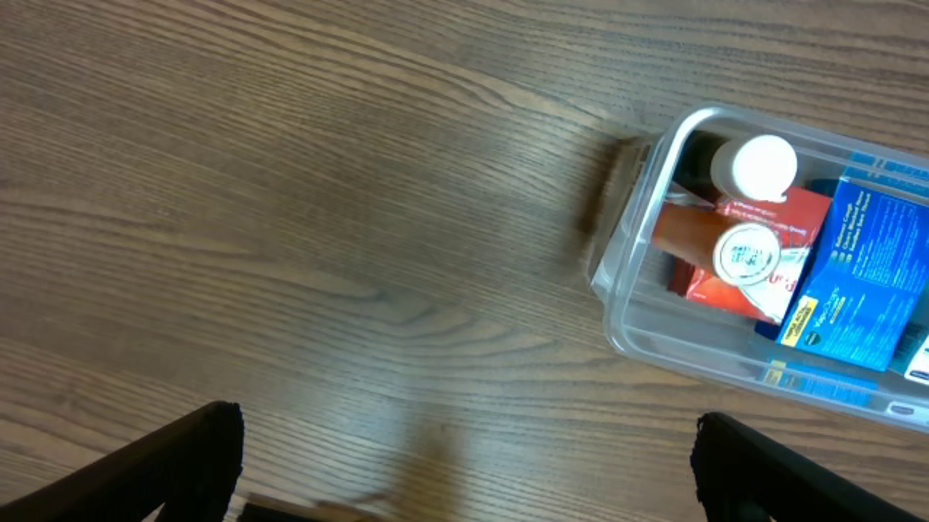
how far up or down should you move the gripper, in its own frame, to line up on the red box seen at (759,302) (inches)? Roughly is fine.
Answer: The gripper's vertical error to the red box seen at (759,302), expressed in its own frame, is 3 in down.
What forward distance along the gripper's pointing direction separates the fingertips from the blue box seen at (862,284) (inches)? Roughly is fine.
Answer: It's 8 in.
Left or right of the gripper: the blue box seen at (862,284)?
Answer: Right.
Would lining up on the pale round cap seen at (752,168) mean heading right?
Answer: yes
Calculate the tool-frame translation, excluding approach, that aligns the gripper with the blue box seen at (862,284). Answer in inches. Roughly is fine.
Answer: The alignment correction needed for the blue box seen at (862,284) in the tool frame is 10 in right and 3 in down.
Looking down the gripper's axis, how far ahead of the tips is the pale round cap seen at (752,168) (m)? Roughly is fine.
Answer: Roughly 0.14 m.
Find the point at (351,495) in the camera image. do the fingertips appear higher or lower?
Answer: The fingertips are higher in the camera image.
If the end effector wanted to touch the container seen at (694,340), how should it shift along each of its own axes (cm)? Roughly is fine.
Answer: It's 14 cm right, 10 cm down and 17 cm forward in the gripper's frame.
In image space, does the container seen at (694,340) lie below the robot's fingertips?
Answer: No.
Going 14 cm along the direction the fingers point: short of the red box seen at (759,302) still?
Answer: yes
